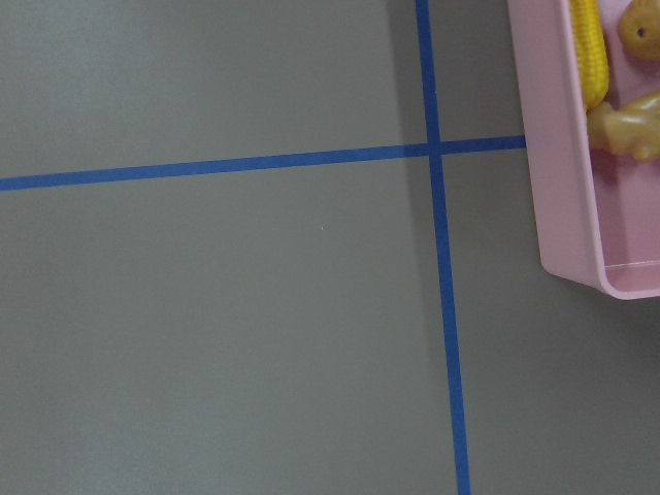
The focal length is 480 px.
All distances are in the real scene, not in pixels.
Q: distance between the spot at (354, 307) and the spot at (588, 86)?
=> 8.7 in.
Estimate the camera's range to the spot at (588, 86).
=> 12.5 in.
Would you say the spot at (252, 238) lies more than 6 in from where the camera is? (yes/no)
=> Yes.
From the spot at (360, 277), how far is the spot at (420, 62)?
=> 6.7 in.
what's the real distance the spot at (40, 26) to the spot at (24, 67)
=> 1.4 in.
How far from the camera would you say the spot at (420, 62) is?
=> 14.4 in.
